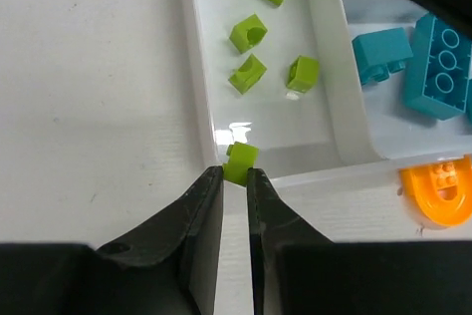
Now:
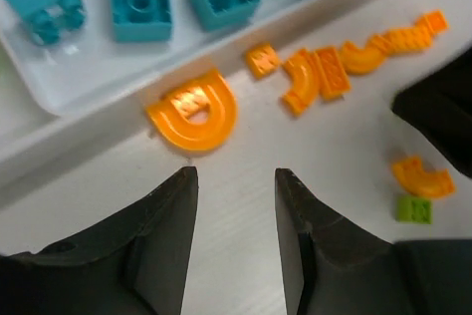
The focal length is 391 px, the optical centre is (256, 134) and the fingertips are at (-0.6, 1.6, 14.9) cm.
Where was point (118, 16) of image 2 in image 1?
[425, 88]
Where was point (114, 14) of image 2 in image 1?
[425, 86]
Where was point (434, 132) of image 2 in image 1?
out of view
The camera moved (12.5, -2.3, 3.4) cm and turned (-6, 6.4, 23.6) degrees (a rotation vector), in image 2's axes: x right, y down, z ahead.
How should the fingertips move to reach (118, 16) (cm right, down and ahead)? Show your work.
In image 1: (425, 88)
Lens distortion: small
With the camera's turn undone = (425, 88) rotated by (6, -6.4, -23.6) degrees = (340, -5)
Parallax in x = 340 - 118 = 222 px
Pixels from centre = 340 - 256 = 84 px
Depth = (focal length * move right - pixels from centre * move ahead) / parallax = (391 * 12.5 - 84 * 3.4) / 222 = (4887.5 - 285.6) / 222 = 4601.9 / 222 = 20.7 cm
Right of the camera = (x - centre x) * depth / focal length = (118 - 256) * 20.7 / 391 = -7.3 cm
Down from the camera = (y - centre y) * depth / focal length = (16 - 134) * 20.7 / 391 = -6.2 cm
Offset = (right, down, depth) - fingertips = (-7.3, -6.2, 20.7) - (-0.6, 1.6, 14.9) = (-6.7, -7.8, 5.8) cm
Between the fingers? no
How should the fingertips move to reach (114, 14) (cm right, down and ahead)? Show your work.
In image 1: (425, 86)
Lens distortion: small
With the camera's turn undone = (425, 86) rotated by (6, -6.4, -23.6) degrees = (340, -7)
Parallax in x = 340 - 114 = 226 px
Pixels from centre = 340 - 256 = 84 px
Depth = (focal length * move right - pixels from centre * move ahead) / parallax = (391 * 12.5 - 84 * 3.4) / 226 = (4887.5 - 285.6) / 226 = 4601.9 / 226 = 20.4 cm
Right of the camera = (x - centre x) * depth / focal length = (114 - 256) * 20.4 / 391 = -7.4 cm
Down from the camera = (y - centre y) * depth / focal length = (14 - 134) * 20.4 / 391 = -6.3 cm
Offset = (right, down, depth) - fingertips = (-7.4, -6.3, 20.4) - (-0.6, 1.6, 14.9) = (-6.8, -7.9, 5.5) cm
Between the fingers? no
